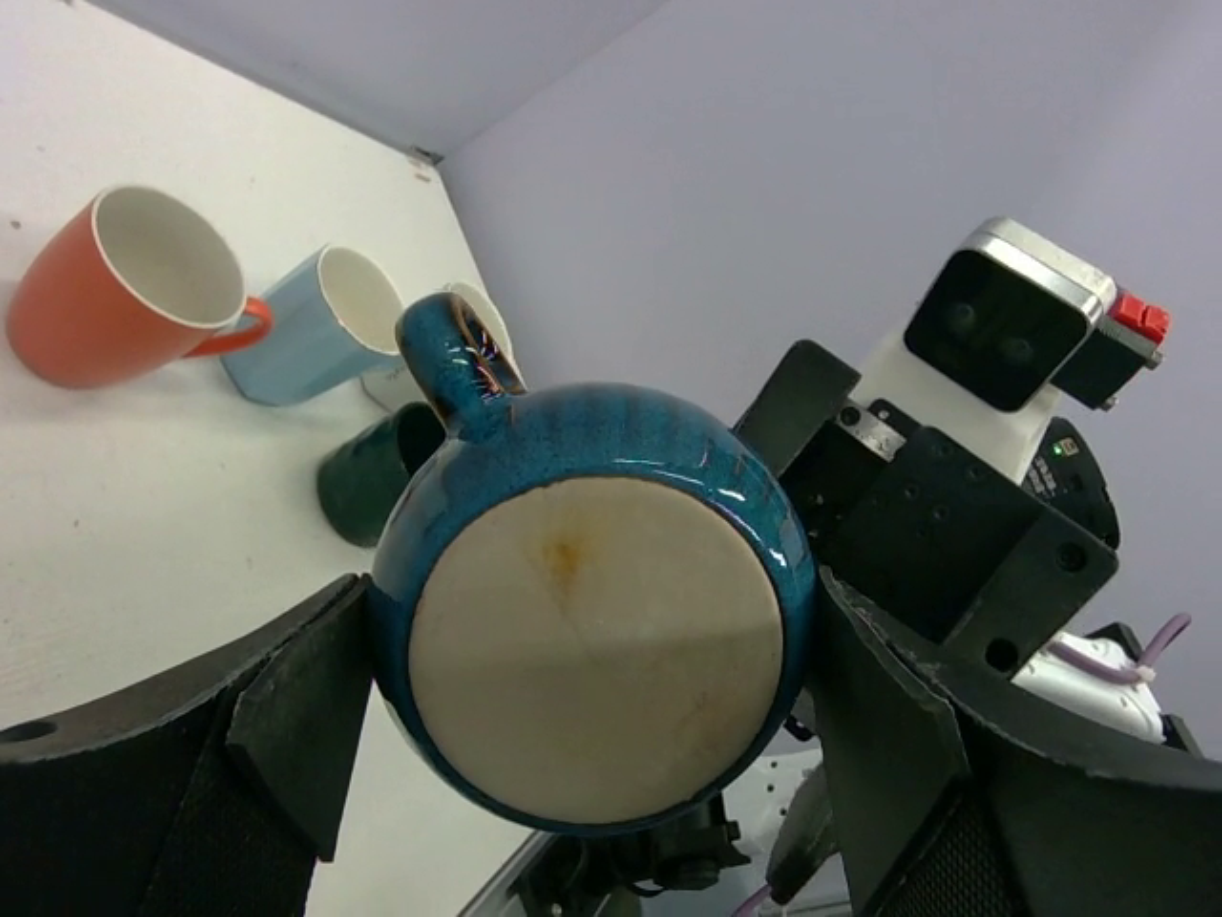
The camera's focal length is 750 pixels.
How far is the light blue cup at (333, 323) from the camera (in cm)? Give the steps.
Actual span ~ 12.5 cm
Edges: (239, 386), (391, 285)
Span in pixels = sqrt((391 - 239)**2 + (386 - 285)**2) = 182 px
Depth = focal length * actual span / span in pixels = 750 * 12.5 / 182 = 51.5 cm
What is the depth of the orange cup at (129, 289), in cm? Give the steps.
Actual span ~ 9.0 cm
Edges: (103, 192), (152, 369)
Span in pixels = sqrt((152 - 103)**2 + (369 - 192)**2) = 184 px
Depth = focal length * actual span / span in pixels = 750 * 9.0 / 184 = 36.7 cm
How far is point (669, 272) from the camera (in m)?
0.888
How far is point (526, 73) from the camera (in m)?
0.885
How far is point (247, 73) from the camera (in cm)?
69.8
